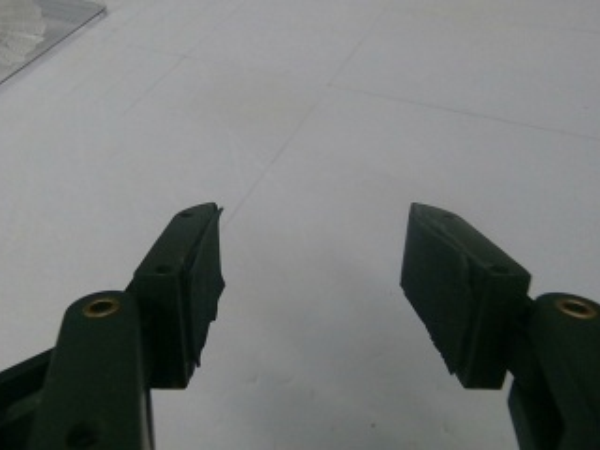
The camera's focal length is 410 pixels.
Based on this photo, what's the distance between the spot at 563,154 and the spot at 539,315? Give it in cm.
approx 17.4 cm
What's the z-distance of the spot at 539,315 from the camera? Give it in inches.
2.7 in.
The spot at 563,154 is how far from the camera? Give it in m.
Somewhere near 0.209 m.
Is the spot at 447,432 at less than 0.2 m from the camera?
Yes.
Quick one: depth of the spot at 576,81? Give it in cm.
About 24.1 cm.
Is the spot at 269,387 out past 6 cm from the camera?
Yes.
